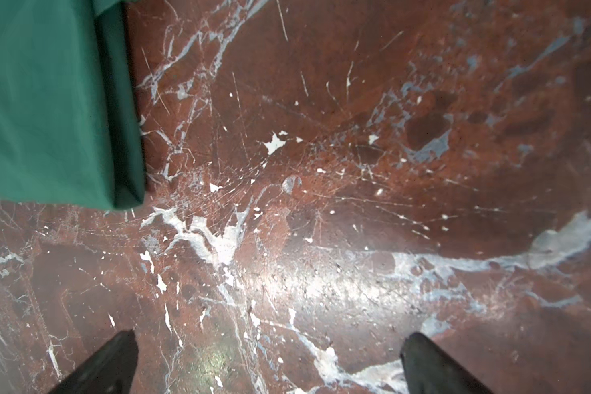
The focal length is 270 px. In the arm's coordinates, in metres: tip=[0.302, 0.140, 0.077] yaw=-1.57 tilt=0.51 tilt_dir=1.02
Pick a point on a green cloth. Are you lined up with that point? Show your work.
Green cloth: at (15, 120)
Going straight down, the gripper lands at: (316, 258)
Gap right in the picture ≈ -0.243 m
Gap up in the picture ≈ 0.075 m
Picture right, in the arm's axes = (cos(yaw), sin(yaw)) = (cos(-1.57), sin(-1.57)) = (0.001, -1.000)
Picture up, in the arm's axes = (-sin(yaw), cos(yaw)) = (1.000, 0.001)
Move = gap right * picture right + gap up * picture up = -0.243 * (0.001, -1.000) + 0.075 * (1.000, 0.001) = (0.075, 0.243) m
Goal = tip + move = (0.302, 0.140) + (0.075, 0.243) = (0.377, 0.383) m
Distance to move = sqrt(0.075^2 + 0.243^2) = 0.254 m
Lined up (within 0.02 m)? 0.254 >= 0.02, so no
